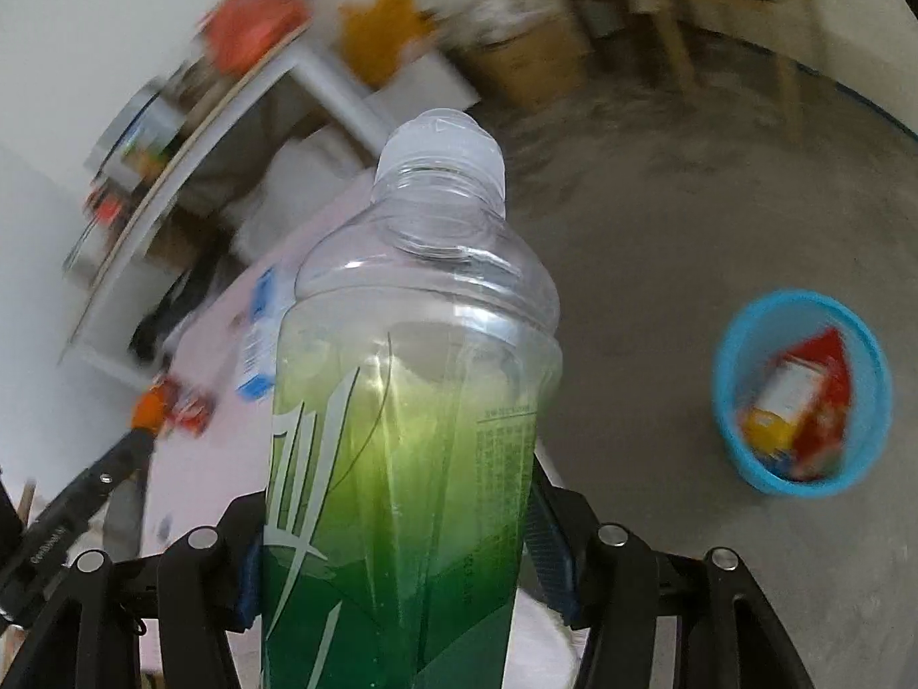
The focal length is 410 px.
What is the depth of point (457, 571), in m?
0.073
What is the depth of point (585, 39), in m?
1.059
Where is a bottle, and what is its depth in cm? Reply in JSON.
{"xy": [417, 362], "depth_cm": 7.7}
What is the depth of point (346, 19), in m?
1.143
